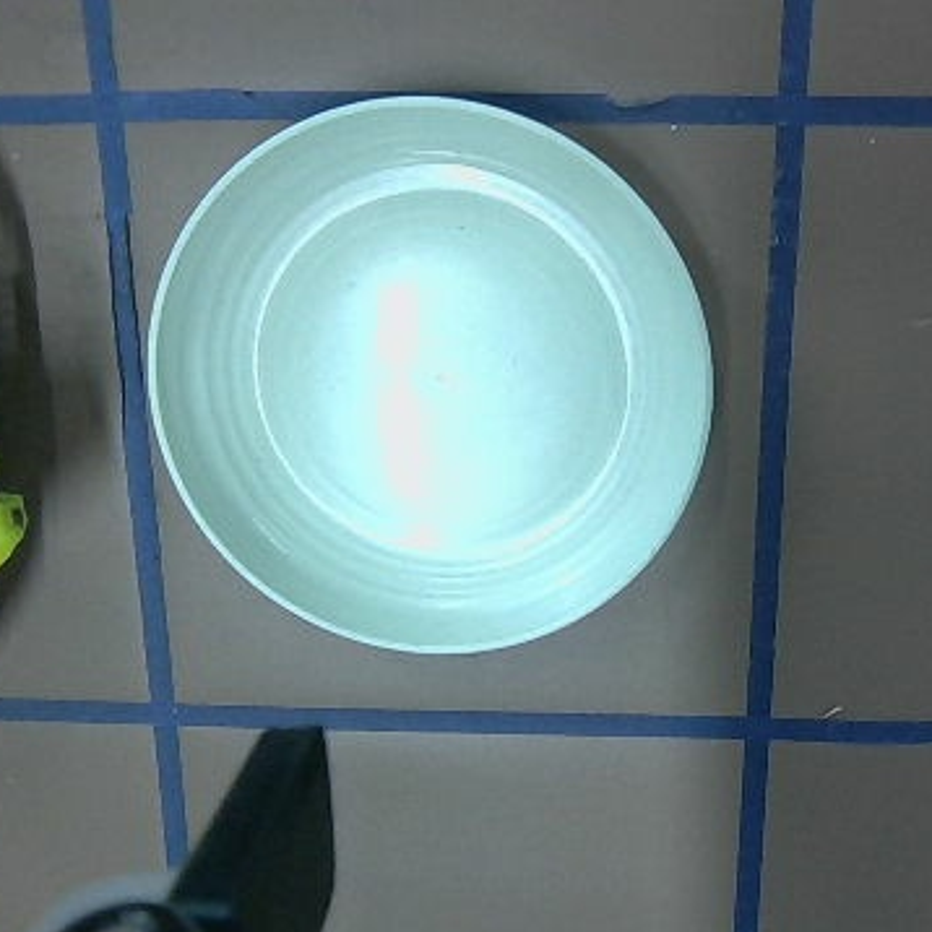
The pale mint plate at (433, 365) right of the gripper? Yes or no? No.
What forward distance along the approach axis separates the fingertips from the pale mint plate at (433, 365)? Close to 11.3 in.
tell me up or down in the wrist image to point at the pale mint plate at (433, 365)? Up in the wrist-cam view.
